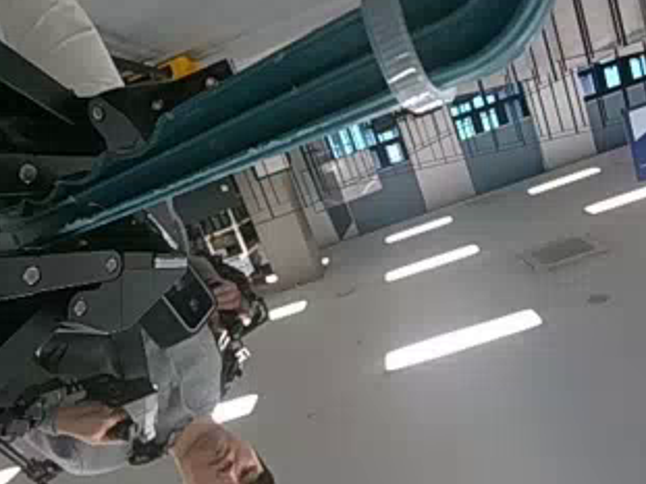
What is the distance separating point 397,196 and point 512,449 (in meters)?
6.279

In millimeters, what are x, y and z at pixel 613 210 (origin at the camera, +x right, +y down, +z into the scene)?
(3256, -352, 4724)

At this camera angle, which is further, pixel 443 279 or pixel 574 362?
pixel 443 279

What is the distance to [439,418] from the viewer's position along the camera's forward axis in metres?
2.752

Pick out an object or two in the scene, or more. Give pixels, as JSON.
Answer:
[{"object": "teal handle", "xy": [300, 102]}]

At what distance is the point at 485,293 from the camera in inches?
163.37

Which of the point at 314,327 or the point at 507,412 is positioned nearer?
the point at 507,412

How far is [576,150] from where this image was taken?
7.481 meters

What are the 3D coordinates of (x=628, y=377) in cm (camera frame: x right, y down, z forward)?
(170.7, 75.8, 233.8)

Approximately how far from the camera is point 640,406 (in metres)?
2.121

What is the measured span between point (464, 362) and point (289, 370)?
1825mm

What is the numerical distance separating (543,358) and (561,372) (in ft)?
0.716

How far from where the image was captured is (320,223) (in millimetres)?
8485

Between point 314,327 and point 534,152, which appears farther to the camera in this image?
point 534,152

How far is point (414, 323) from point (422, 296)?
59.6 centimetres

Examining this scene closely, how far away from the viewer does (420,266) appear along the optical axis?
18.423 ft

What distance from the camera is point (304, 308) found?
605.8 centimetres

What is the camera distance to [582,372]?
2544 mm
